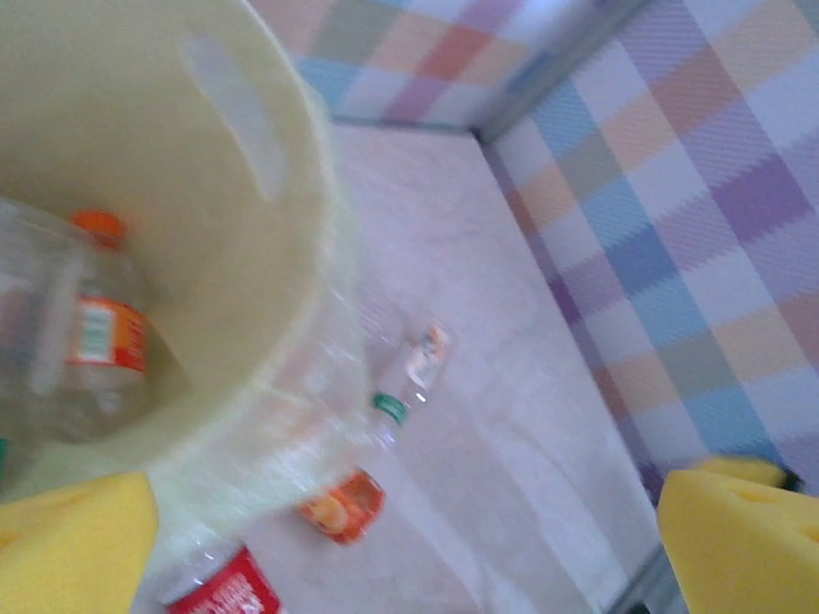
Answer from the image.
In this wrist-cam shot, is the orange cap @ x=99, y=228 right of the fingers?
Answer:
no
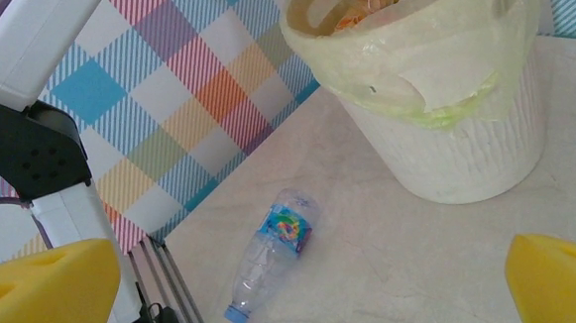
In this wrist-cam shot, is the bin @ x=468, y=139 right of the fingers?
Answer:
yes
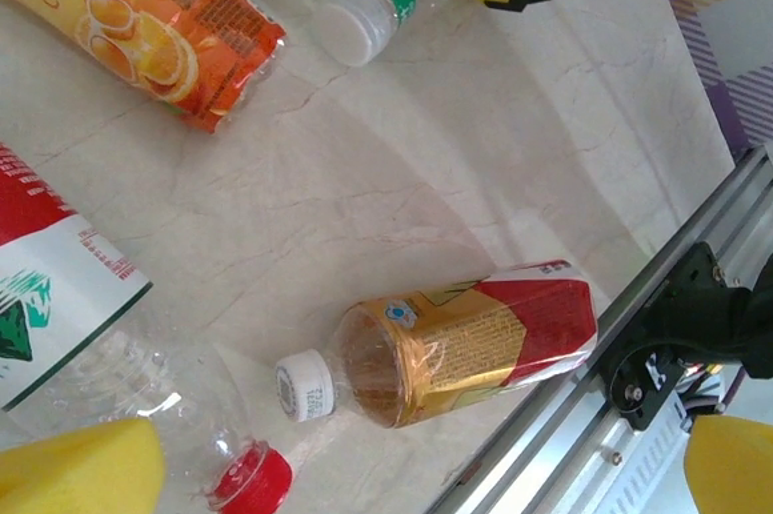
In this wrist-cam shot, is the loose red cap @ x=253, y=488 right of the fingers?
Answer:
no
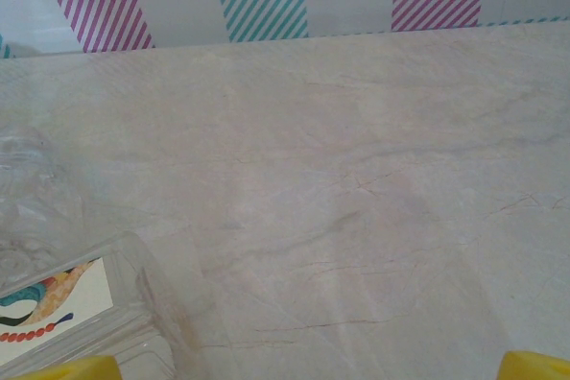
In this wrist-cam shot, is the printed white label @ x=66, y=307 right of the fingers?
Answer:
no
